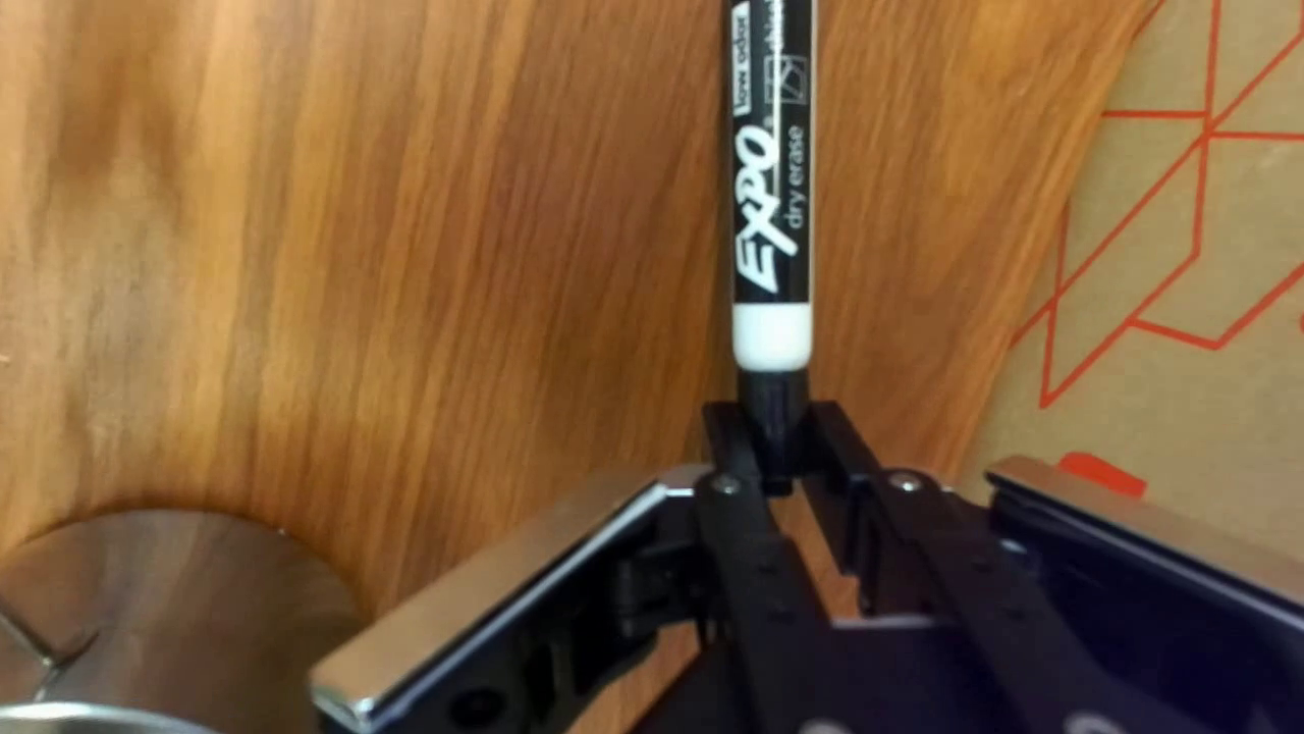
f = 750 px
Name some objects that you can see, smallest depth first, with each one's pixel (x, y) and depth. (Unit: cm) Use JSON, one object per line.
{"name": "round metal container", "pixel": [178, 622], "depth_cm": 13.1}
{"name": "brown cardboard box", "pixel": [1157, 353], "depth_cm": 18.2}

